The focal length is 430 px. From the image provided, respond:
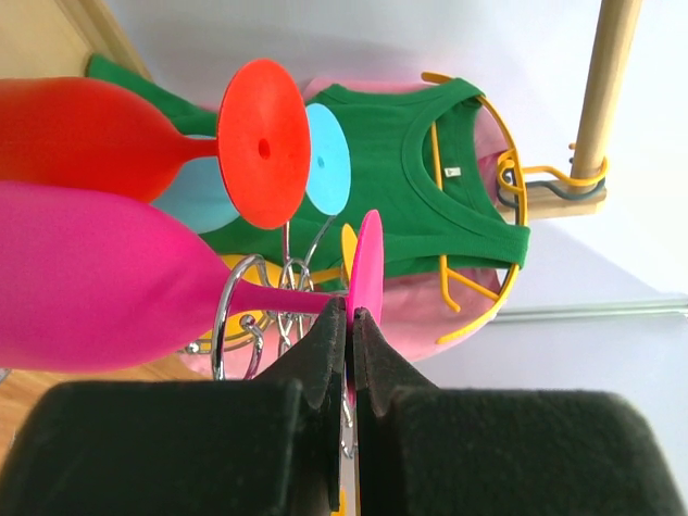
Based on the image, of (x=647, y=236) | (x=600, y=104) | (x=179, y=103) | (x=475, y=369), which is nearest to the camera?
(x=600, y=104)

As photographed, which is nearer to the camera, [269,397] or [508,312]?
[269,397]

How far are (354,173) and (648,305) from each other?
88.0 cm

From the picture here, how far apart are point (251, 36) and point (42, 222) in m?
0.535

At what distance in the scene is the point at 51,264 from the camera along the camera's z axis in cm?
13.5

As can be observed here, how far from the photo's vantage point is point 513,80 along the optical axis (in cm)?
60.6

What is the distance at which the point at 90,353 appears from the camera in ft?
0.468

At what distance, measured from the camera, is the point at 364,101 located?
0.549 meters

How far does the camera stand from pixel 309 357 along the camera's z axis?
95 millimetres

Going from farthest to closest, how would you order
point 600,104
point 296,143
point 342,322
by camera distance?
point 600,104, point 296,143, point 342,322

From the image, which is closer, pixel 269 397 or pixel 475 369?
pixel 269 397

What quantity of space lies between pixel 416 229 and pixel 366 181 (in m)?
0.088

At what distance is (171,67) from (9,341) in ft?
1.976

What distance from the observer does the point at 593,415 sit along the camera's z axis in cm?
3.3

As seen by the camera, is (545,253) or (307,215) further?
(545,253)

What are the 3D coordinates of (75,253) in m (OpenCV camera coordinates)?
(-0.087, -0.001, 0.138)

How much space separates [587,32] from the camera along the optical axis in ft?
1.791

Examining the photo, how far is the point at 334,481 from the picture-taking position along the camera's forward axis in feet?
0.225

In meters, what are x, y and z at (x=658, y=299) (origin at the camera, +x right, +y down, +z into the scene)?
(0.736, 0.097, 0.970)

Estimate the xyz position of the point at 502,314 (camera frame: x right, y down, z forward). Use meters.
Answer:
(0.400, 0.142, 1.059)

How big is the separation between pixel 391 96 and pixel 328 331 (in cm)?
50.0

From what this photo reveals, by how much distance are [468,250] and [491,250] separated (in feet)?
0.069

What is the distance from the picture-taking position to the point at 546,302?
1032mm
